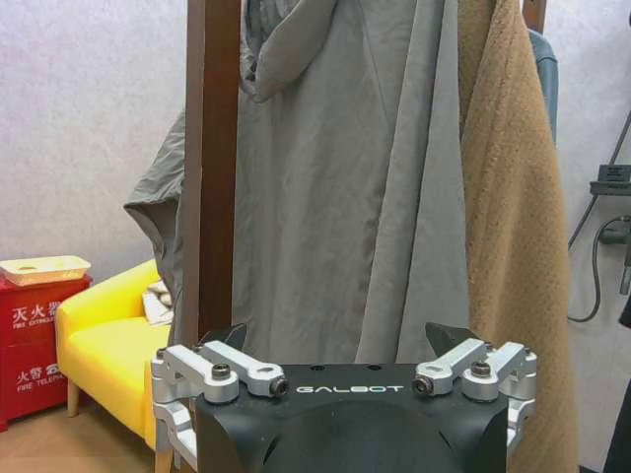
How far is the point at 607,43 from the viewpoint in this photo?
3.817ft

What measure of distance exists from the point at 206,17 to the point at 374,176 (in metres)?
0.199

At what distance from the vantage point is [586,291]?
3.935 feet

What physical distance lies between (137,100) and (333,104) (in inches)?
66.10

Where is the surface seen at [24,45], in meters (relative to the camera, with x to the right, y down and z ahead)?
(-1.090, -0.734, 1.435)

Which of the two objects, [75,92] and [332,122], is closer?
[332,122]

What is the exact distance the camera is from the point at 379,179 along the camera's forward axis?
311 millimetres

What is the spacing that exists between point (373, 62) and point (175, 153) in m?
0.293

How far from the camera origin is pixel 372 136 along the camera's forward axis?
31.2cm

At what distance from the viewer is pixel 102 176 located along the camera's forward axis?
166.0 cm

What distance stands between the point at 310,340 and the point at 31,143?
5.410 feet

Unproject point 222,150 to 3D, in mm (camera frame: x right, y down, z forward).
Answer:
(-86, -84, 353)

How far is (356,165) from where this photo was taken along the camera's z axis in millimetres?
323

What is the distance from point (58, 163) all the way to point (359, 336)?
65.99 inches

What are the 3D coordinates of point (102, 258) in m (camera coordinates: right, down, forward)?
(-0.949, 0.071, 1.707)

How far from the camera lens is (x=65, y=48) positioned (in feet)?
4.957

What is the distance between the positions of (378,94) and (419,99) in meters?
0.055

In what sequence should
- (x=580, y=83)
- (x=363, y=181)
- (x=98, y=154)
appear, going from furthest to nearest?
(x=98, y=154) → (x=580, y=83) → (x=363, y=181)

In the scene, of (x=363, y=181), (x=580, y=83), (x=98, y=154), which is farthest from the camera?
(x=98, y=154)

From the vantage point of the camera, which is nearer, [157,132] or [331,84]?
[331,84]

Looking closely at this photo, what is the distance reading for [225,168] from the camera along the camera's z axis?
0.357m

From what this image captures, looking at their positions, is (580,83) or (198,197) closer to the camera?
(198,197)

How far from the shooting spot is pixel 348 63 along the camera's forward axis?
1.060 feet
